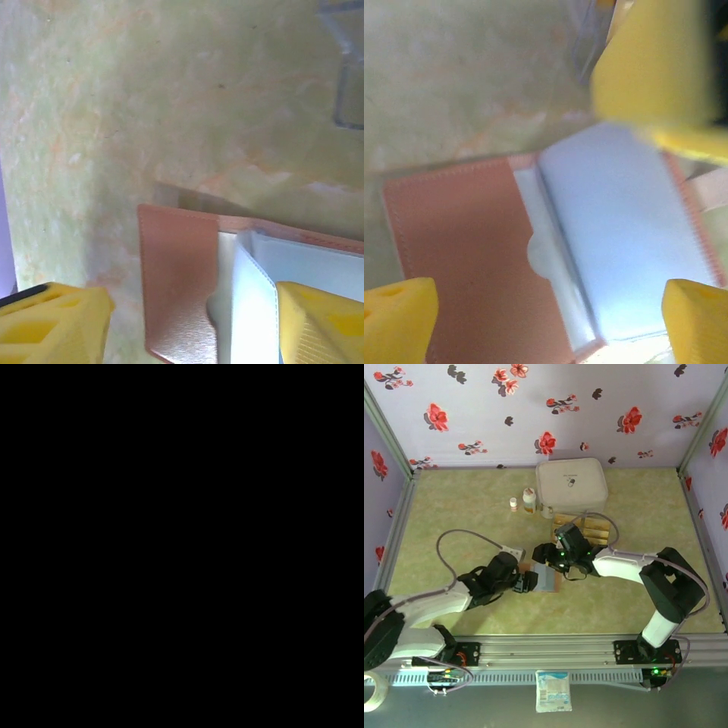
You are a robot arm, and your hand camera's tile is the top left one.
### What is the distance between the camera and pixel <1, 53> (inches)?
16.6 in

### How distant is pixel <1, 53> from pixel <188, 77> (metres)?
0.387 m

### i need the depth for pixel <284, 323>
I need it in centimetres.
8.4 cm

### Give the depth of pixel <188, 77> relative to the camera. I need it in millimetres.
167 mm

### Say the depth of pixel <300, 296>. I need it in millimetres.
78 mm

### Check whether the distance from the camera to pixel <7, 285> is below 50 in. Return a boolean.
True

